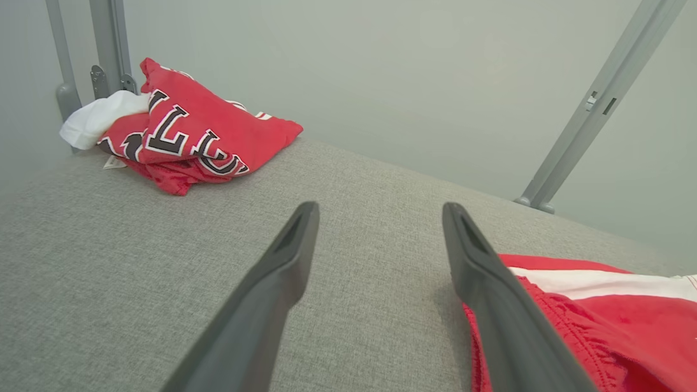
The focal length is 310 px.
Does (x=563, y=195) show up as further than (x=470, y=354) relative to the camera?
Yes

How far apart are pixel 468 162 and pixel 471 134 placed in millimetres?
65

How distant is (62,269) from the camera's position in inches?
7.98

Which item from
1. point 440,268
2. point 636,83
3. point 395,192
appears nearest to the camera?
point 440,268

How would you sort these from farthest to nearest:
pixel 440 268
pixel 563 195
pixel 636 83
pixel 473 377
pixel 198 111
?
1. pixel 563 195
2. pixel 636 83
3. pixel 198 111
4. pixel 440 268
5. pixel 473 377

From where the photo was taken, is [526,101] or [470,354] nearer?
[470,354]

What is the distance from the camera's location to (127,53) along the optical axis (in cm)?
72.2

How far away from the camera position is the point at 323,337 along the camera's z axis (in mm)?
194

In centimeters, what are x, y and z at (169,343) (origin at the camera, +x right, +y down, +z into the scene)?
(-10.0, 8.2, 17.8)

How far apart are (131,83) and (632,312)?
985 millimetres

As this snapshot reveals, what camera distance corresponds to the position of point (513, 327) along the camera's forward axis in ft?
0.204

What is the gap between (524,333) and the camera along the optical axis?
60 mm

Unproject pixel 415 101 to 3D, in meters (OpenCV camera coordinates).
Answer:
(0.142, -0.197, 0.641)

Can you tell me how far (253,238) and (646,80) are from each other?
2.432 feet

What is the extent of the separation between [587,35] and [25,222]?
780mm

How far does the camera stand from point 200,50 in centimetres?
68.3

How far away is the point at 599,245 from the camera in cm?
35.8

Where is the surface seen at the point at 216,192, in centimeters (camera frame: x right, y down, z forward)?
(-11.8, -0.3, 28.8)

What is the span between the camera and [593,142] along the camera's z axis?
0.610 meters

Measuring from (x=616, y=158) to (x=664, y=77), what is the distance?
172 mm

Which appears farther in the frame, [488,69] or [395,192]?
[488,69]

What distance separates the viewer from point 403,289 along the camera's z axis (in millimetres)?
233

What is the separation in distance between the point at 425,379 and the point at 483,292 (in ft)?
0.465
